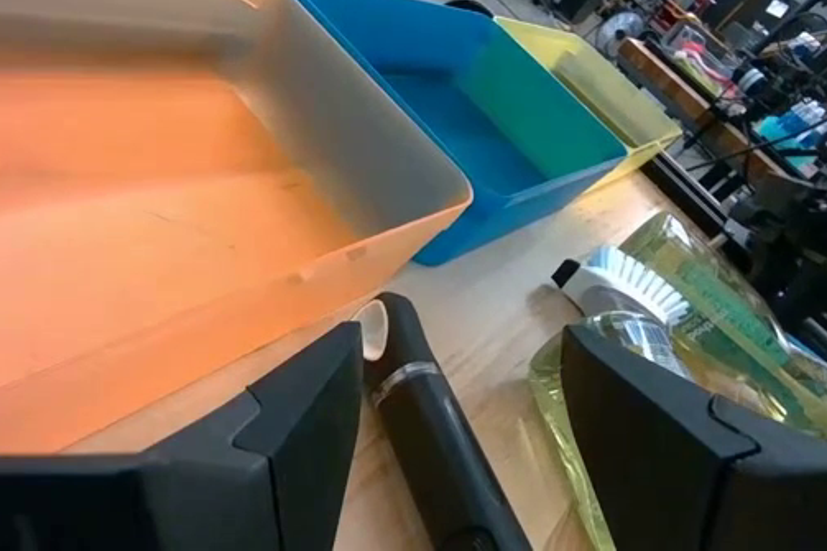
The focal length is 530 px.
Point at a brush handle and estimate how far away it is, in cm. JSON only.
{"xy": [428, 428], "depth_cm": 20.2}
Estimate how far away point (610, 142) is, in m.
0.454
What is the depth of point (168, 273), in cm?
21.6
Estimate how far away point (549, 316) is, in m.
0.352
